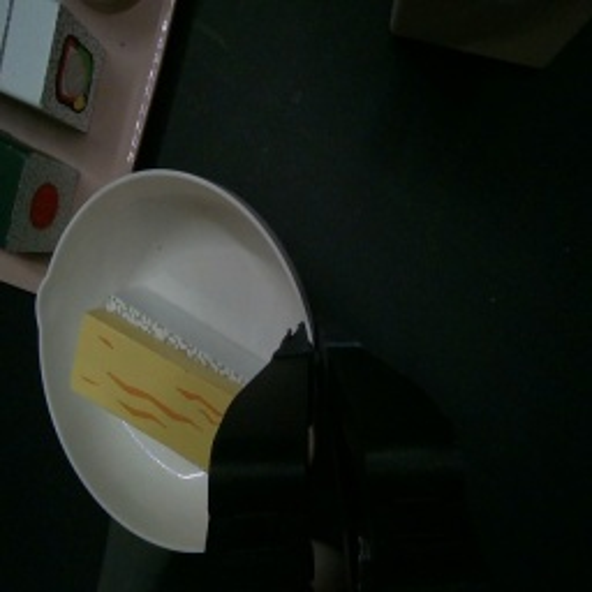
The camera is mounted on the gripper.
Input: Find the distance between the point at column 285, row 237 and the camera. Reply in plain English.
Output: Its depth is about 18.7 cm.
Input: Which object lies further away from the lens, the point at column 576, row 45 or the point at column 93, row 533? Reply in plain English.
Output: That's the point at column 93, row 533.
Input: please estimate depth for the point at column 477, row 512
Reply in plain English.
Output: Approximately 17.8 cm.
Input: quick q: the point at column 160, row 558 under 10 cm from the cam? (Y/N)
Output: N
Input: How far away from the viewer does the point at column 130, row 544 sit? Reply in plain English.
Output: I'd estimate 20.5 cm.
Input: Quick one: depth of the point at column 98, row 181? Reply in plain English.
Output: Maybe 19.4 cm.
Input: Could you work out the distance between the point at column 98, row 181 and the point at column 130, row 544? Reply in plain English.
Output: roughly 15.3 cm
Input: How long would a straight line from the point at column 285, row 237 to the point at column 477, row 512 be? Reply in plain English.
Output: Best guess: 14.0 cm.
